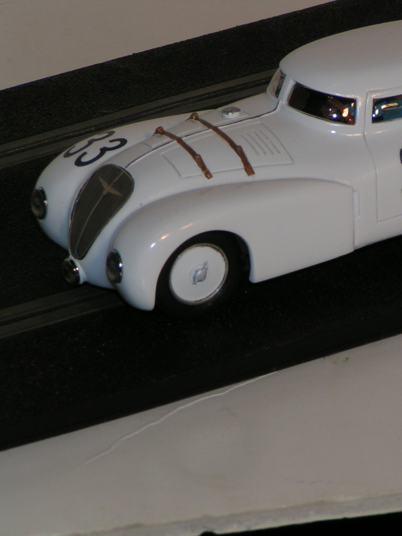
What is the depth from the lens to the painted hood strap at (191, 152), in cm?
88.7
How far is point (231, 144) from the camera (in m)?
0.889
